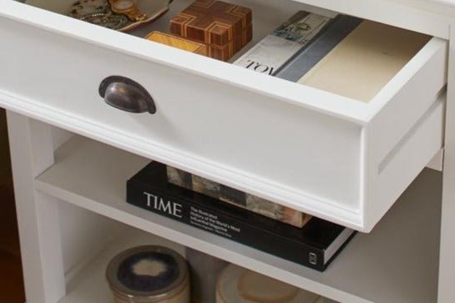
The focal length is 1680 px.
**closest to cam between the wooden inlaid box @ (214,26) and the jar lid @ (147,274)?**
The nearer one is the wooden inlaid box.

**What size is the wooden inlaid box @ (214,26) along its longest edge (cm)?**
Roughly 10 centimeters at its longest.

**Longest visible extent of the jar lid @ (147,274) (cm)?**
11 centimeters end to end.

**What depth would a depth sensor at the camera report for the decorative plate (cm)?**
It's about 213 centimeters away.

